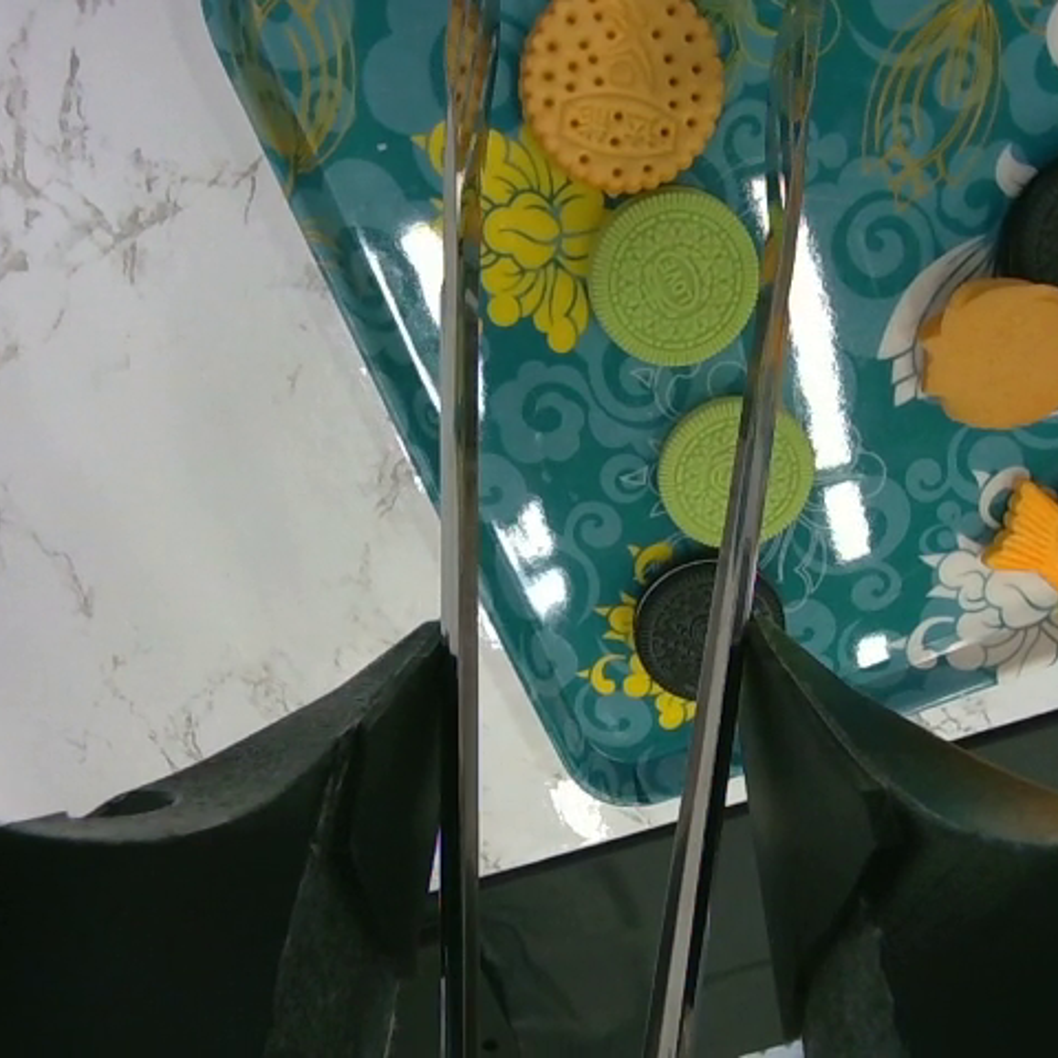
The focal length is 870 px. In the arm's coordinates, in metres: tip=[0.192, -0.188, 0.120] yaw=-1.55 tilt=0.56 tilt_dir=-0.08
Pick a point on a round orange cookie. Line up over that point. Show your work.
Round orange cookie: pixel (622, 89)
Where the gripper would land: (570, 479)
Error right in the image ≈ 0.013 m
Error up in the image ≈ 0.100 m
Image right, in the arm's axes = (cos(yaw), sin(yaw)) = (cos(-1.55), sin(-1.55)) = (0.021, -1.000)
Image up, in the arm's axes = (-sin(yaw), cos(yaw)) = (1.000, 0.021)
Move = error right × image right + error up × image up = 0.013 × (0.021, -1.000) + 0.100 × (1.000, 0.021) = (0.100, -0.011) m
Goal = tip + move = (0.192, -0.188) + (0.100, -0.011) = (0.292, -0.199) m
Distance to move = √(0.100² + (-0.011)²) = 0.101 m
Lined up before the move (within 0.02 m)? 0.101 ≥ 0.02, so no
